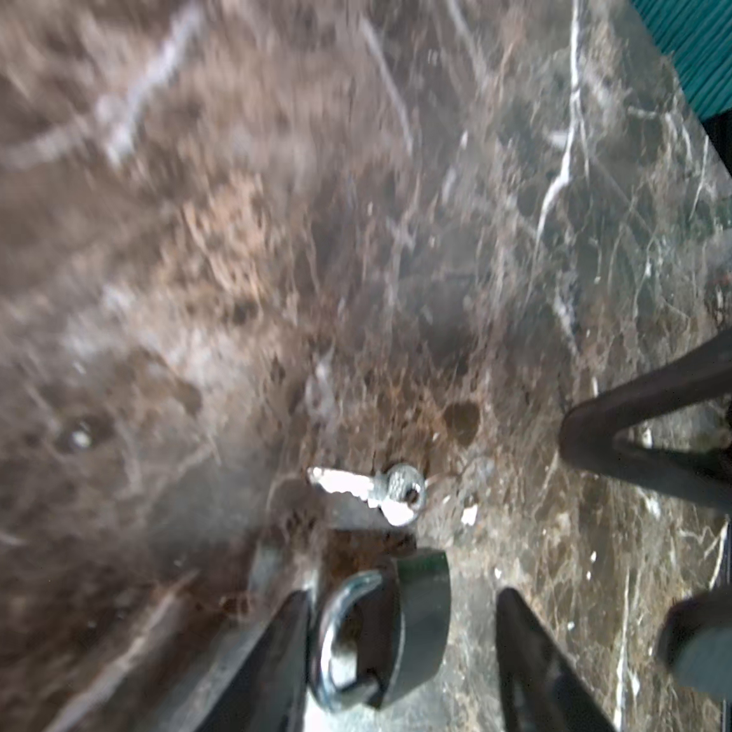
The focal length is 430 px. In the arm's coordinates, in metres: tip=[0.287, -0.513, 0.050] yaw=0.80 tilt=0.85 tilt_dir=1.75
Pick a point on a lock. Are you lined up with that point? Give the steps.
Lock: pixel (397, 597)
Going straight down, the gripper lands at: (351, 592)
Offset right in the image ≈ 0.009 m
Offset up in the image ≈ -0.001 m
Image right, in the arm's axes = (cos(yaw), sin(yaw)) = (cos(0.80), sin(0.80)) = (0.697, 0.717)
Image up, in the arm's axes = (-sin(yaw), cos(yaw)) = (-0.717, 0.697)
Move = offset right × image right + offset up × image up = 0.009 × (0.697, 0.717) + (-0.001) × (-0.717, 0.697) = (0.007, 0.006) m
New position = tip + move = (0.287, -0.513) + (0.007, 0.006) = (0.294, -0.507) m
Length of the move = √(0.007² + 0.006²) = 0.009 m
Lined up (within 0.02 m)? 0.009 < 0.02, so yes
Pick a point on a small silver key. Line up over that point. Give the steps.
Small silver key: pixel (393, 491)
Going straight down, the gripper lands at: (351, 592)
Offset right in the image ≈ 0.017 m
Offset up in the image ≈ 0.022 m
Image right, in the arm's axes = (cos(yaw), sin(yaw)) = (cos(0.80), sin(0.80)) = (0.697, 0.717)
Image up, in the arm's axes = (-sin(yaw), cos(yaw)) = (-0.717, 0.697)
Move = offset right × image right + offset up × image up = 0.017 × (0.697, 0.717) + 0.022 × (-0.717, 0.697) = (-0.004, 0.028) m
New position = tip + move = (0.287, -0.513) + (-0.004, 0.028) = (0.283, -0.485) m
Length of the move = √((-0.004)² + 0.028²) = 0.028 m
Lined up already (within 0.02 m)? 0.028 ≥ 0.02, so no
